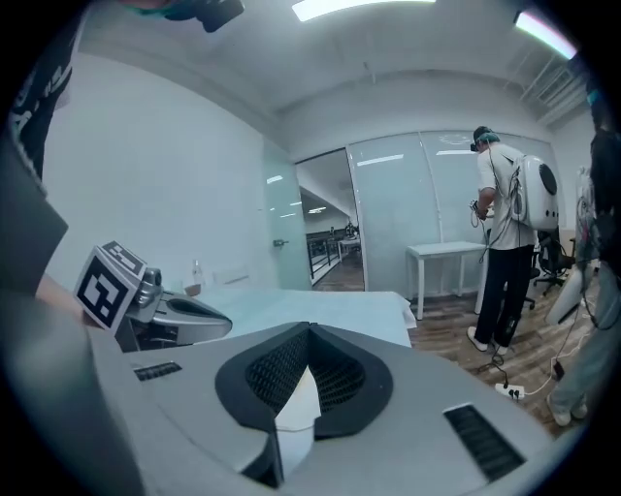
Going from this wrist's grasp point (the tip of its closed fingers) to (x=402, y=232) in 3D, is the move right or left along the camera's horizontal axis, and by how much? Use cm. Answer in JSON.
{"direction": "right", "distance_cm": 114.9}

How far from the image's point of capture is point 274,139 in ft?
5.783

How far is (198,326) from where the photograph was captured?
128 millimetres

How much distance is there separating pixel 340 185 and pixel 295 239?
1658 millimetres

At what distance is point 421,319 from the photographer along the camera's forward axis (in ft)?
4.005

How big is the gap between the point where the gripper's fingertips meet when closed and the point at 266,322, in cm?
37.2

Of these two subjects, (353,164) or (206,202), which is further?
(353,164)

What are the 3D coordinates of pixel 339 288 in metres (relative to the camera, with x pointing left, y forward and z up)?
(-0.499, 2.471, -0.700)

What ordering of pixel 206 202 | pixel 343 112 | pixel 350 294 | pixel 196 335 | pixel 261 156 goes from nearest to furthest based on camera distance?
pixel 196 335 → pixel 350 294 → pixel 206 202 → pixel 261 156 → pixel 343 112

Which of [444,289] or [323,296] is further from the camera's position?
[444,289]

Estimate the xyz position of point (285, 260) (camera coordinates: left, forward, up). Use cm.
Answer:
(28.9, 170.2, -14.2)

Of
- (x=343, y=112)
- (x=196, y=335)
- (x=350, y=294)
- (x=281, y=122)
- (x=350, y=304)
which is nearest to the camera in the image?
(x=196, y=335)

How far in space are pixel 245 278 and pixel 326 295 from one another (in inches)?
34.02

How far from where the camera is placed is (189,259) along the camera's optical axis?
777 millimetres

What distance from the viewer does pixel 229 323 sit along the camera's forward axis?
167 millimetres

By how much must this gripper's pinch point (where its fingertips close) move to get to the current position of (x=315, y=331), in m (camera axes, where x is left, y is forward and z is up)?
(-0.011, -0.012, -0.006)

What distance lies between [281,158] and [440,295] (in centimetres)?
278.9

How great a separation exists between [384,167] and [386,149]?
0.810ft

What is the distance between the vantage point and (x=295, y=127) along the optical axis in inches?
75.39

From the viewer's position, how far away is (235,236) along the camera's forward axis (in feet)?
3.686

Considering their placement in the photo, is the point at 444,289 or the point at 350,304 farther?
the point at 444,289

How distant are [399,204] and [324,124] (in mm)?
1554

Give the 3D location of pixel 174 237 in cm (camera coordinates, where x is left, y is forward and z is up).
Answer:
(82.1, 69.6, 6.2)

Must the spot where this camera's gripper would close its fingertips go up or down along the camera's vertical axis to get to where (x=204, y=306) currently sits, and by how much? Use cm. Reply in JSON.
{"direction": "down", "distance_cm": 3.6}

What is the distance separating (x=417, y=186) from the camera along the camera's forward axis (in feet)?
4.890

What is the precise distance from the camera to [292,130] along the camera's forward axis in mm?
1944

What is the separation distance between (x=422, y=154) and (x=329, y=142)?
1246mm
